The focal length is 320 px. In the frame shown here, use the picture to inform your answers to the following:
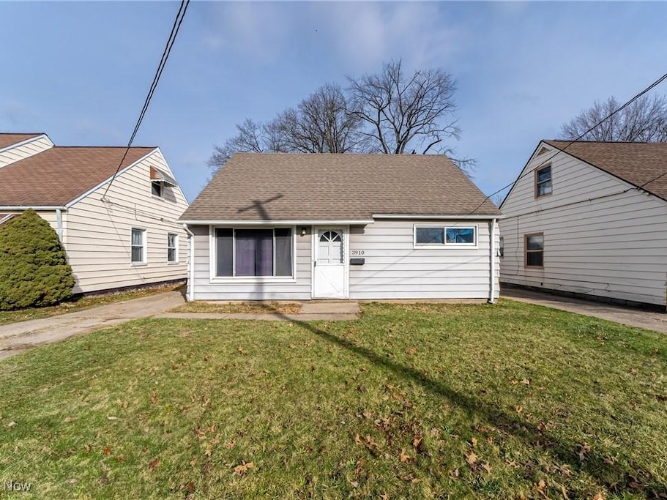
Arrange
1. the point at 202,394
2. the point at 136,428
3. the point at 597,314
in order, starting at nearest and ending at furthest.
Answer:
the point at 136,428 → the point at 202,394 → the point at 597,314

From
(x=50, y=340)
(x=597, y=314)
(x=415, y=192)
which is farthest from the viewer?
(x=415, y=192)

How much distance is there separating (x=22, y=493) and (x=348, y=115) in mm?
27586

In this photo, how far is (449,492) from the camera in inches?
83.5

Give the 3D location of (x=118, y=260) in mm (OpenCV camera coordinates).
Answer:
(-8024, 405, 12046)

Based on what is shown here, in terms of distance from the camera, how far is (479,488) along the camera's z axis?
2.15 meters

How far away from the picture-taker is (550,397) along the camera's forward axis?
3359 millimetres

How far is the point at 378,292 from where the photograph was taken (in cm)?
936

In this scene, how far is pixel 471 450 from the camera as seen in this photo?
254 centimetres

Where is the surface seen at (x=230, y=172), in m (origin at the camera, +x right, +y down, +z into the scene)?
(-3.67, -2.80, 11.46)

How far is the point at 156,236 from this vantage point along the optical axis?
14.3m

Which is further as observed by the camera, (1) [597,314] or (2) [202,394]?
(1) [597,314]

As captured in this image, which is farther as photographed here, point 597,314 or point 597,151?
point 597,151

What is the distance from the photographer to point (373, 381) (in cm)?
380

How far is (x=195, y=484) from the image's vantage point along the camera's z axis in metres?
2.24

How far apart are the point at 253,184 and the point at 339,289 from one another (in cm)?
464

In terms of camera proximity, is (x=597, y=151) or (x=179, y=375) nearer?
(x=179, y=375)

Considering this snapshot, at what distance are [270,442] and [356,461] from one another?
2.45ft

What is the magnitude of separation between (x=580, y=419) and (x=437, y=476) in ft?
5.72

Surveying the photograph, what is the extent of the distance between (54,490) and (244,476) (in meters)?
1.26

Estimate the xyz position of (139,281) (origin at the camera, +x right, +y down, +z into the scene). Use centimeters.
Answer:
(-788, 127, 1306)

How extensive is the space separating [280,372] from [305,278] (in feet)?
17.2

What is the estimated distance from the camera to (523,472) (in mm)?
2286
